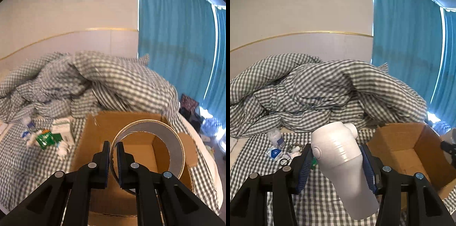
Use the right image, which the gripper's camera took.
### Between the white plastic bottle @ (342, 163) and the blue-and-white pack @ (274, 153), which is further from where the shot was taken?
The blue-and-white pack.

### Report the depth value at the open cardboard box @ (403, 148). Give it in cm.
46.4 centimeters.

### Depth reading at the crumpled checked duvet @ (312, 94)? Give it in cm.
The depth is 48.4 centimeters.

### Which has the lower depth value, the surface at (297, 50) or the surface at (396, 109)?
I'd say the surface at (396, 109).

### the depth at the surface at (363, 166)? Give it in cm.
Maybe 9.5 centimeters.

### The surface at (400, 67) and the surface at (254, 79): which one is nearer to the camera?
It looks like the surface at (254, 79) is nearer.

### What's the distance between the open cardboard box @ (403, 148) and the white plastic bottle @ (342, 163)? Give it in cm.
The distance is about 48.1 centimeters.

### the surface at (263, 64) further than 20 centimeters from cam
yes

